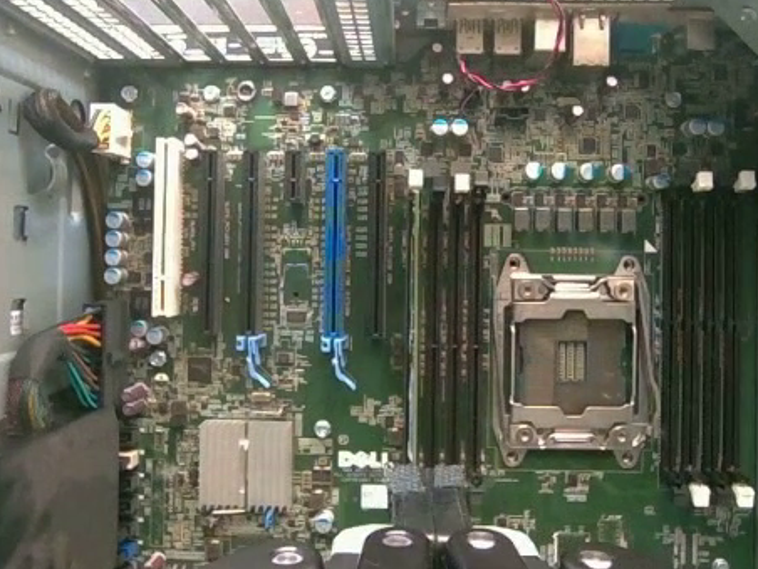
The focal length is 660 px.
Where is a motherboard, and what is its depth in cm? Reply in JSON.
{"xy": [401, 279], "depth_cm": 32.8}
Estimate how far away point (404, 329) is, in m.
0.327
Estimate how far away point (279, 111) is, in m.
0.332
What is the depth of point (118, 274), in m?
0.323
